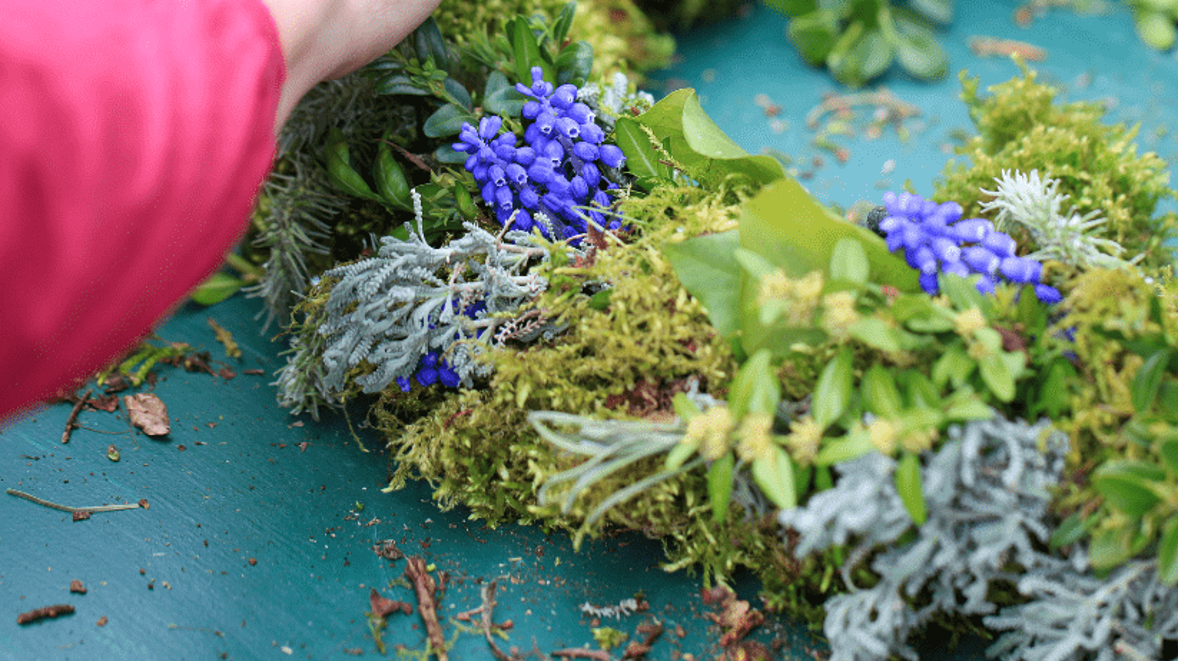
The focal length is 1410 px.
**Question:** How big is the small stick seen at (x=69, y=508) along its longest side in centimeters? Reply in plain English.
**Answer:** Around 3.4 cm long.

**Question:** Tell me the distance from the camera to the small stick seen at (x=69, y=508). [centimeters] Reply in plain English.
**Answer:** The camera is 35.6 cm from the small stick seen at (x=69, y=508).

